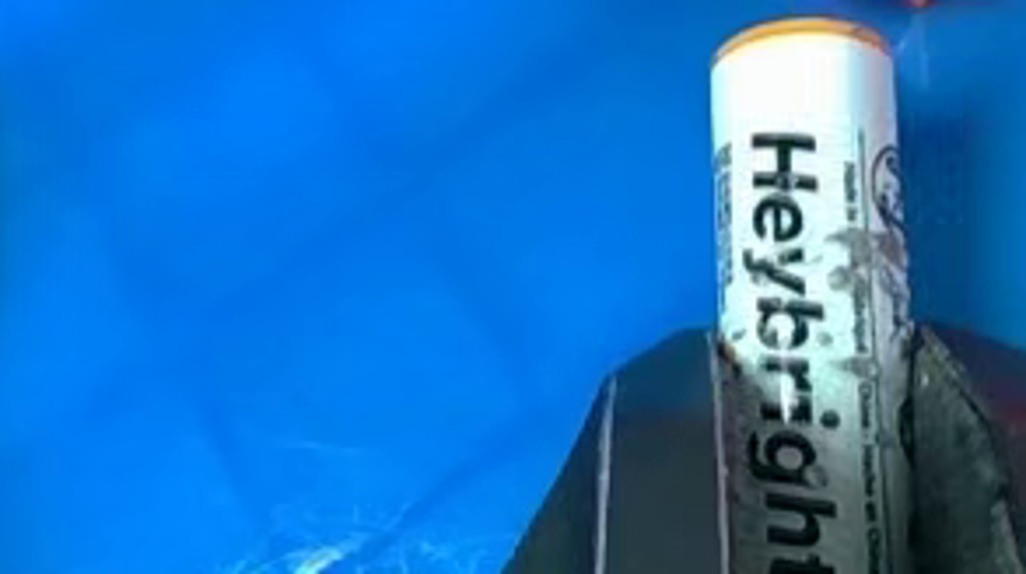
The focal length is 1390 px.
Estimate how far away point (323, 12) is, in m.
0.139
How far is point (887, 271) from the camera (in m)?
0.099
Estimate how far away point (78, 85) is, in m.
0.144
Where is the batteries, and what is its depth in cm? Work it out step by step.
Location: (814, 351)
Edges: (734, 361), (905, 355)
Apparent size = √((905 - 734)² + (361 - 355)²) = 171 px
Real size ≈ 1.2 cm
Depth = focal length × real size / apparent size = 1390 × 1.2 / 171 = 9.8 cm
